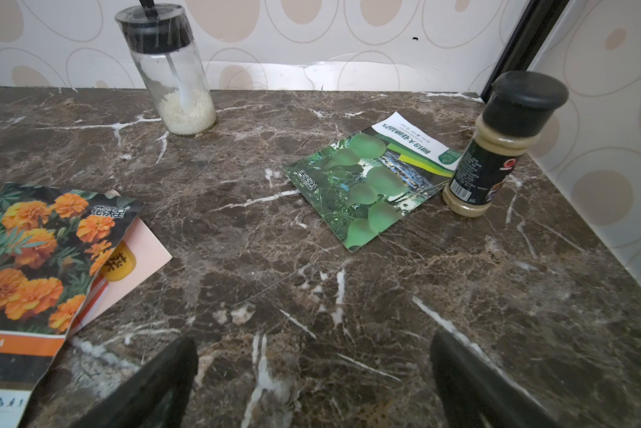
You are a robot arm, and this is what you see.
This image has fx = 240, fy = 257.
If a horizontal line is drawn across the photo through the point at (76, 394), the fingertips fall above it.
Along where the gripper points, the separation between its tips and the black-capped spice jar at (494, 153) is 116 mm.
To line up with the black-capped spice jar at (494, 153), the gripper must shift right.
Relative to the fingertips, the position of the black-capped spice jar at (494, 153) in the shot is higher.
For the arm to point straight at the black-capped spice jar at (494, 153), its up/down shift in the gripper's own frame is 41 mm up.
